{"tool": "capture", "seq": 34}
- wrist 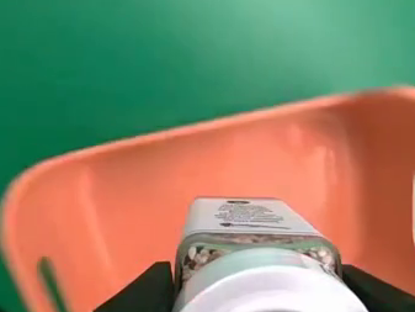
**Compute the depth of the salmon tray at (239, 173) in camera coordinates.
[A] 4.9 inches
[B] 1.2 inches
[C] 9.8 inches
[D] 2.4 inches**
[C] 9.8 inches

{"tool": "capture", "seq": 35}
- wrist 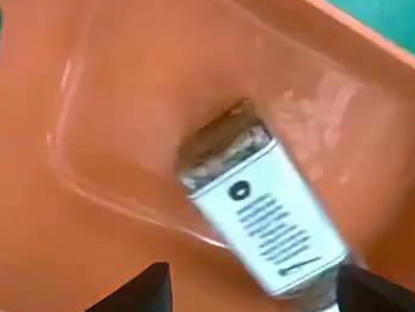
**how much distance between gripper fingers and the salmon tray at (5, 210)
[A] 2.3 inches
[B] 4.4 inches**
[B] 4.4 inches

